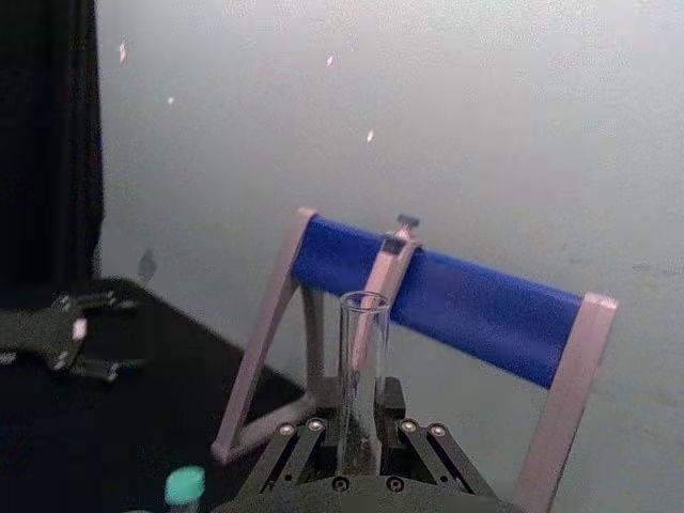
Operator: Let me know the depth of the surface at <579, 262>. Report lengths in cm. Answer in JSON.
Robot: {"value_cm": 38.3}
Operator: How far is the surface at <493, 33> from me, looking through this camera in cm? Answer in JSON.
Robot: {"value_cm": 40.8}
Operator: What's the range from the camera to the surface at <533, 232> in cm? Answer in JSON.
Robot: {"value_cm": 40.5}
